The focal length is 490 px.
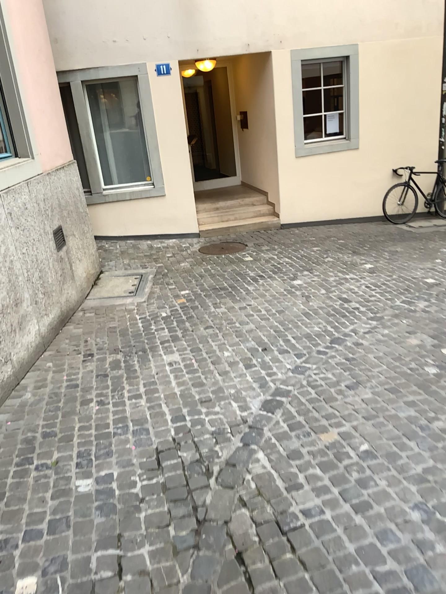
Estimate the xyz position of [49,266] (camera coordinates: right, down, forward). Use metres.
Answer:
(-1.59, -0.22, 4.54)

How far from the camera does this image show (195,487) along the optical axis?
7.70 feet

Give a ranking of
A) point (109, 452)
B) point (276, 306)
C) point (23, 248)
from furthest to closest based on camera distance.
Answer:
point (276, 306)
point (23, 248)
point (109, 452)

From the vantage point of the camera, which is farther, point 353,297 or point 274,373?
point 353,297

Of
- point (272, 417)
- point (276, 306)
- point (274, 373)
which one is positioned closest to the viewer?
point (272, 417)

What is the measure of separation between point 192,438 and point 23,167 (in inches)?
121

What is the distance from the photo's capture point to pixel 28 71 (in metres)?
4.84

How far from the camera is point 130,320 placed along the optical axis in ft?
14.9

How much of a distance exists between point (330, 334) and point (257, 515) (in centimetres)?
210

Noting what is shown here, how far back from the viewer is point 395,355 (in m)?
3.54

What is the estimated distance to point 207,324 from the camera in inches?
169

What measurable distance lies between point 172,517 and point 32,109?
423 cm

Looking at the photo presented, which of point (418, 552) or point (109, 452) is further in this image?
point (109, 452)

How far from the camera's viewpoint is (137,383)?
338 cm

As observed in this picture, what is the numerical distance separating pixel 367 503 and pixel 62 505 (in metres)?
1.36

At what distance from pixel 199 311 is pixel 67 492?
7.99 feet

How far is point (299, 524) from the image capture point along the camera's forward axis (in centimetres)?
203

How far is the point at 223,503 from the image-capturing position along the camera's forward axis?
2.22 meters

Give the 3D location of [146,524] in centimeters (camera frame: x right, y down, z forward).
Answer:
(-33, 101, 214)

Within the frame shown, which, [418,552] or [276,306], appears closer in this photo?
[418,552]

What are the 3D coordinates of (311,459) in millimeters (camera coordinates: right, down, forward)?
(440, 834, 2439)

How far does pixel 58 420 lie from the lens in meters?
2.99

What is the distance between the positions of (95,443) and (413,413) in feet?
5.82
